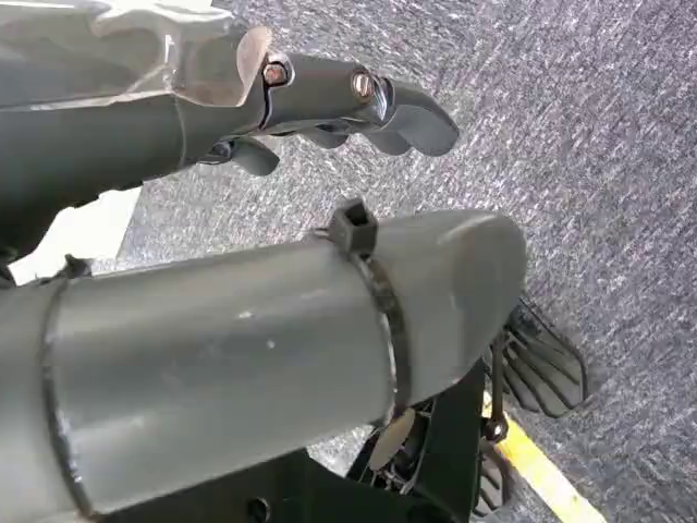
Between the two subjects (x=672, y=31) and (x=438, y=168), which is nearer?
(x=672, y=31)

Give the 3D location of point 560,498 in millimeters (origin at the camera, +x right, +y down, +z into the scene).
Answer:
(264, 296, 598)

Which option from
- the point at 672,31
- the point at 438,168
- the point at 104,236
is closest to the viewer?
the point at 672,31

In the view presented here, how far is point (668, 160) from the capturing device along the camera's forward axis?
1.686 feet

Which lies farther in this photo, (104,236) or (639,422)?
(104,236)

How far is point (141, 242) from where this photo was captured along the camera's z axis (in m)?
1.274

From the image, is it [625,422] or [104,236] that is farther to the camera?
[104,236]

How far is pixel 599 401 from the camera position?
0.565 m

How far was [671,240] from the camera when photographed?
51.4 cm

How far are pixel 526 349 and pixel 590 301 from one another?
93 millimetres

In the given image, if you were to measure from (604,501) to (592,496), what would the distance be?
0.013m

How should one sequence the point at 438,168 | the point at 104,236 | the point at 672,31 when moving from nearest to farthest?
the point at 672,31 < the point at 438,168 < the point at 104,236

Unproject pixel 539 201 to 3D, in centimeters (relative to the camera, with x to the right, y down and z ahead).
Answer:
(23.7, -7.5, 60.0)

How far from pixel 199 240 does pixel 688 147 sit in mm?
917

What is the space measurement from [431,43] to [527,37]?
0.141 m

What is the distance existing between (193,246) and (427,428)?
0.884 metres

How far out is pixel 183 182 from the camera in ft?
3.691

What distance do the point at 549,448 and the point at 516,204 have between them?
0.312 meters

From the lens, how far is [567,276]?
0.581 m

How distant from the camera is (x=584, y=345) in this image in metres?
0.572

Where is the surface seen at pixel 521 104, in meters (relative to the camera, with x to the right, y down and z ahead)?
(0.218, -0.200, 0.611)

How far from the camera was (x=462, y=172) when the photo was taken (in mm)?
667

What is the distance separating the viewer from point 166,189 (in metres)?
1.175
